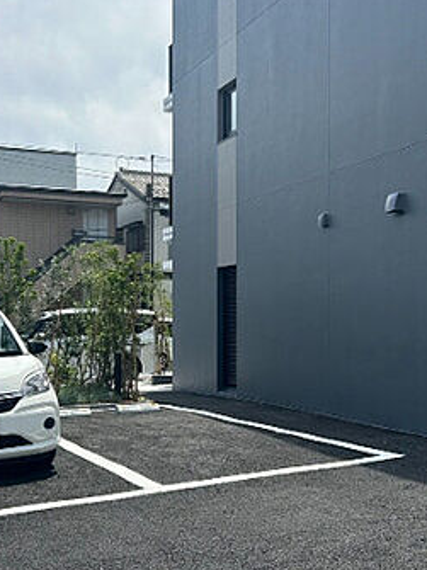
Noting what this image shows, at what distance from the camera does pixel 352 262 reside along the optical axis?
32.4 feet

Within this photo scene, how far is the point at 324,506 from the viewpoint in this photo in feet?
17.3

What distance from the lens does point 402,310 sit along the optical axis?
29.2ft

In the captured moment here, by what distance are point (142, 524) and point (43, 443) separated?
160 centimetres

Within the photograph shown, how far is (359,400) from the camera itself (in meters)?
9.69

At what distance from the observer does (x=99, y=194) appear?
1186 inches

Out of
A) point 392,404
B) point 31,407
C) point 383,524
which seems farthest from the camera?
point 392,404

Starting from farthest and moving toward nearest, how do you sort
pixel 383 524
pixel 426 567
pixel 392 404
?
pixel 392 404
pixel 383 524
pixel 426 567

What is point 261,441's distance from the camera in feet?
26.1

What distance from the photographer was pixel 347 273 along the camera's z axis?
9.98 m

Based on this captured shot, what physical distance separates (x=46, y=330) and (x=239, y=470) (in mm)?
6725

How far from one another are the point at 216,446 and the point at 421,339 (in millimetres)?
2601

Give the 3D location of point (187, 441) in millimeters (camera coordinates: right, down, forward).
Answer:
(-261, 1594, 7943)

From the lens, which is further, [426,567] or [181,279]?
[181,279]

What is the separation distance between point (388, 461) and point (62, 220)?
80.2ft

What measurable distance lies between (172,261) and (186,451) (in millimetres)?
9295

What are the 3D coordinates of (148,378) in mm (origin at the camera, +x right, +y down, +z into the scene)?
(-1545, 2234, 18606)

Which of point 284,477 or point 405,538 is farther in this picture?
point 284,477

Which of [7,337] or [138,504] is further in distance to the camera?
[7,337]

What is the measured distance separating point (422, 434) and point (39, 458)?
4293mm

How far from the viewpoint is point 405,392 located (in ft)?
28.9

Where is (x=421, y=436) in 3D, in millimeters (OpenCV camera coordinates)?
(2222, 1625, 8470)

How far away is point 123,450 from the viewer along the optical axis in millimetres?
7454
